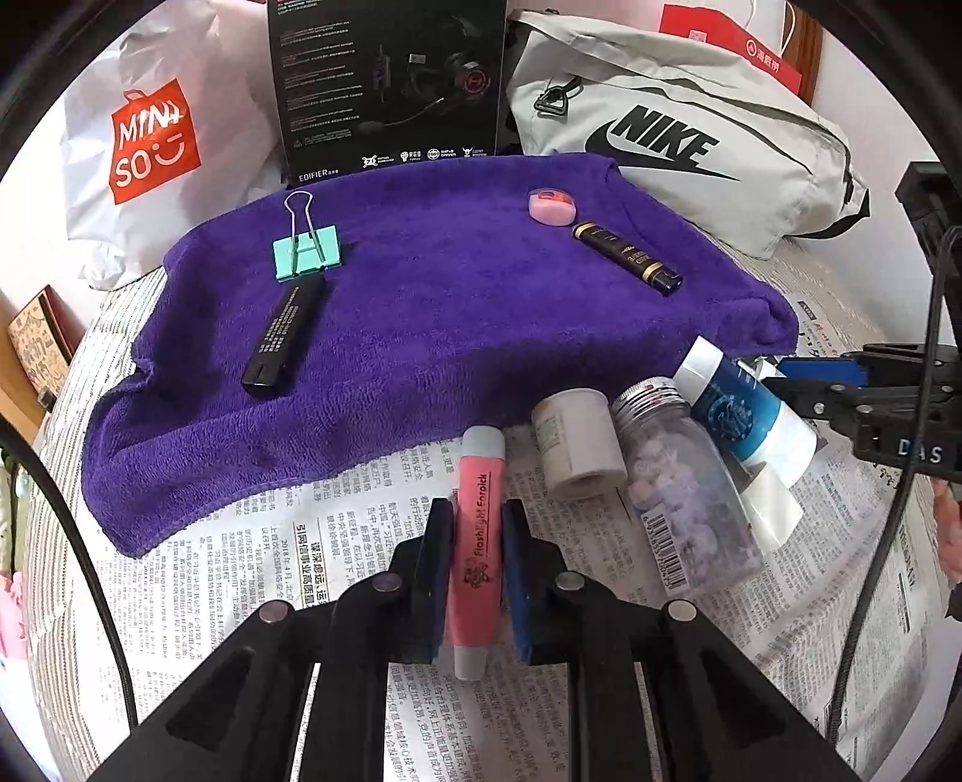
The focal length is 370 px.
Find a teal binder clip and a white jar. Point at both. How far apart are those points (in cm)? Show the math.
Teal binder clip: pixel (306, 253), depth ≈ 19.1 cm
White jar: pixel (580, 438), depth ≈ 11.5 cm
Offset across the image ≈ 17.2 cm
Depth offset = 19.1 - 11.5 = 7.6 cm
Total distance = √(offset across the image² + depth offset²) = √(17.2² + 7.6²) = 18.8 cm
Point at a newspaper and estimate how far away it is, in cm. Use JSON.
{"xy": [270, 541], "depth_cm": 11.7}
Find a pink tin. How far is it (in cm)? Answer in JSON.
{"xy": [552, 206], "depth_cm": 22.3}
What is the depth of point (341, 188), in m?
0.217
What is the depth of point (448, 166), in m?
0.232
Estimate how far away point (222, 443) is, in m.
0.101
